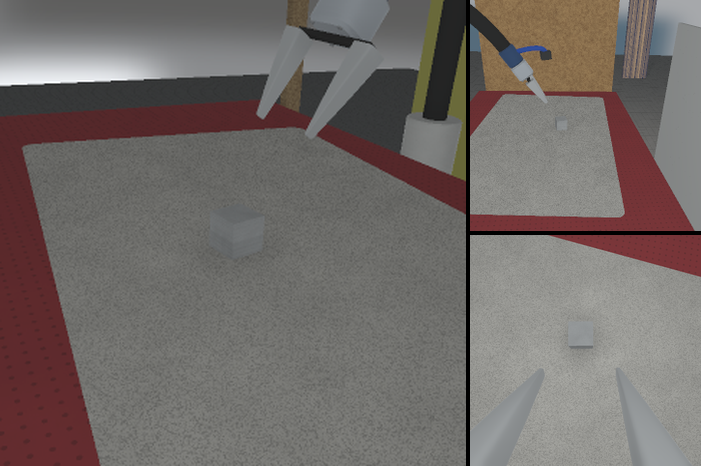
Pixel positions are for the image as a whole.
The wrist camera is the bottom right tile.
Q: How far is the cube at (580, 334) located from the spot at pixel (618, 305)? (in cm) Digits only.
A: 9.1
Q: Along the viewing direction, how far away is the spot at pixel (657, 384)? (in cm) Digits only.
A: 22.6
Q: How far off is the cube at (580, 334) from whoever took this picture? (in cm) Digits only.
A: 20.2
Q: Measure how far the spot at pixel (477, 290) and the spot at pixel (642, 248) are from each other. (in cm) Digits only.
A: 29.3
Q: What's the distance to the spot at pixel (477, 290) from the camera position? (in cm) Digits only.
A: 25.0
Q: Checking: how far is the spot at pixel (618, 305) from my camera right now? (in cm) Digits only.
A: 24.2
